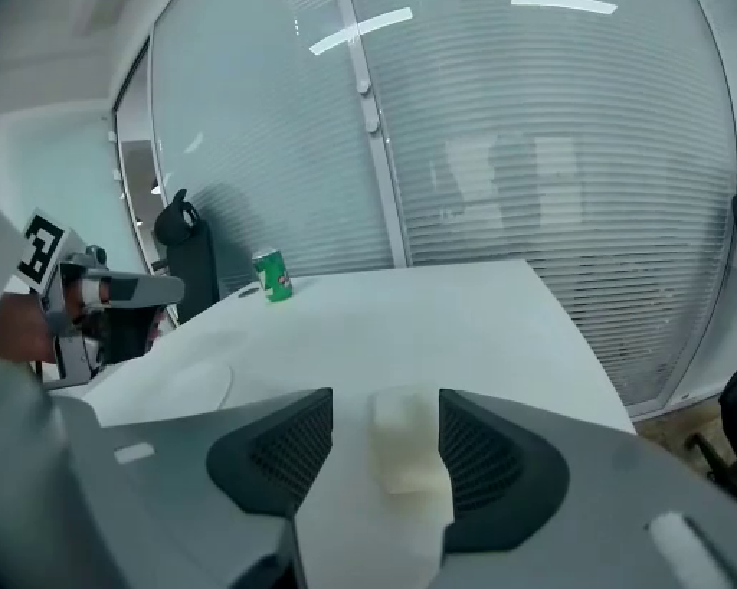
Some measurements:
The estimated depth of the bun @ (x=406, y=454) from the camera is 0.133 meters.
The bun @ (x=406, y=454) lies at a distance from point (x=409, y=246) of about 0.460 meters.
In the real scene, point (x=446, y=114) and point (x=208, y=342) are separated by 0.664 meters, point to point.
